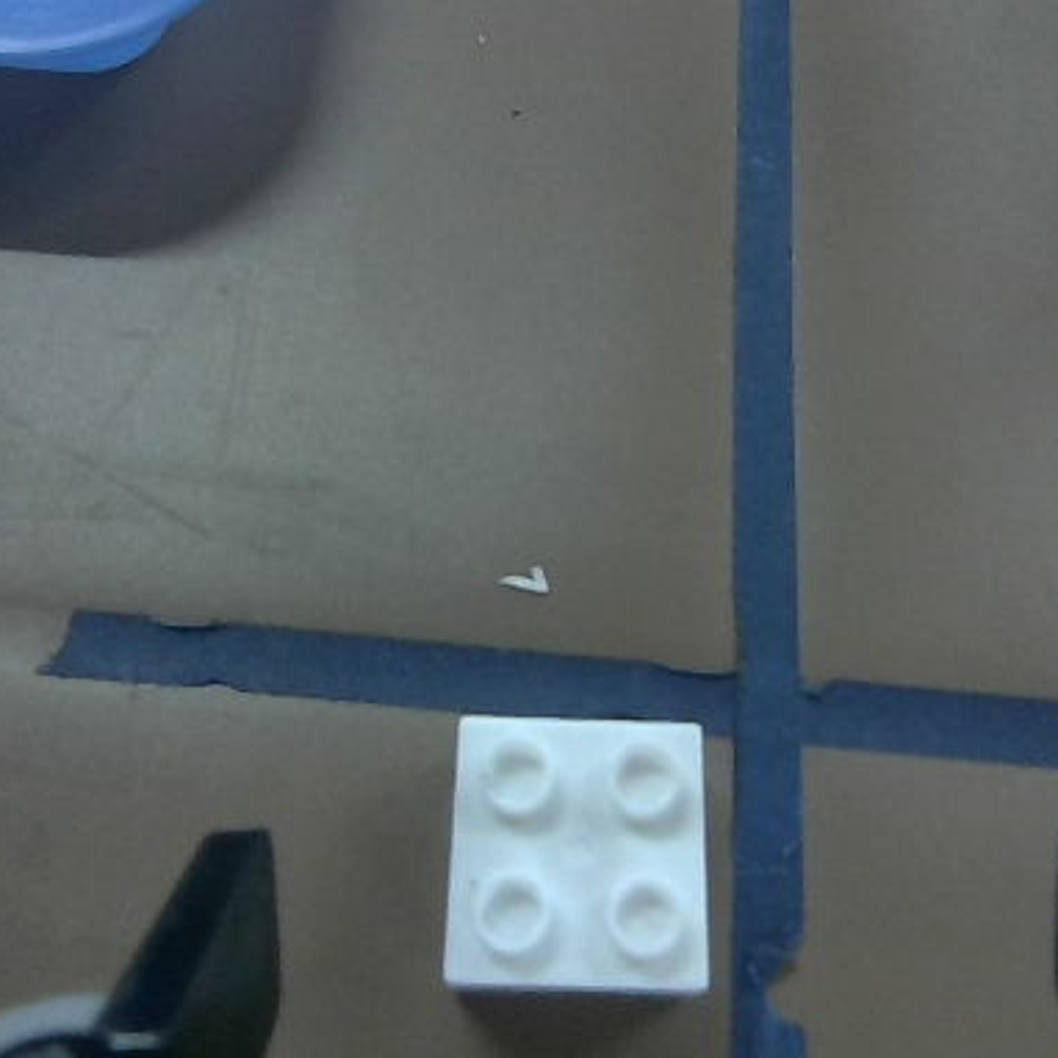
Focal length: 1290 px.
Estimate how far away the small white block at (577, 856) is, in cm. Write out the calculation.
Real size ≈ 3.1 cm
Edge pixels: (575, 988), (581, 720)
Size in pixels = √((581 - 575)² + (988 - 720)²) = 268 px
Distance from the camera = focal length × real size / size in pixels = 1290 × 3.1 / 268 = 14.9 cm
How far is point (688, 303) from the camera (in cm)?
22.0
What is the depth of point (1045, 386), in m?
0.215
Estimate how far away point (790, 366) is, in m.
0.215
